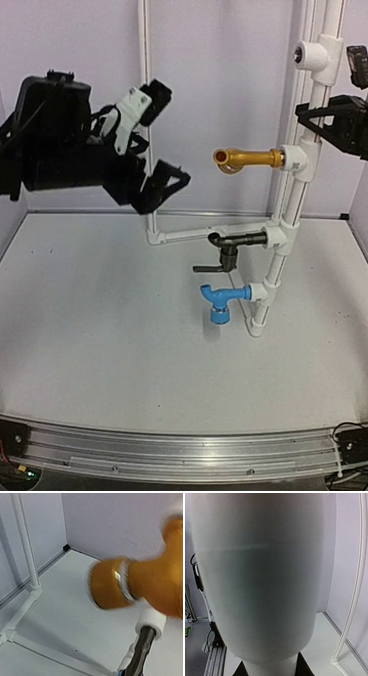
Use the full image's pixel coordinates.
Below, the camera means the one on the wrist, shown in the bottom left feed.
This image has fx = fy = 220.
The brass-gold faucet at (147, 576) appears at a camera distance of 13.0 centimetres.
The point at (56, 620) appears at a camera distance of 66.0 centimetres.
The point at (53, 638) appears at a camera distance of 61.2 centimetres.
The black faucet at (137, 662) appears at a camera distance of 23.7 centimetres.
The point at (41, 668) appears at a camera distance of 54.5 centimetres.
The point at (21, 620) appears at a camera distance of 66.1 centimetres.
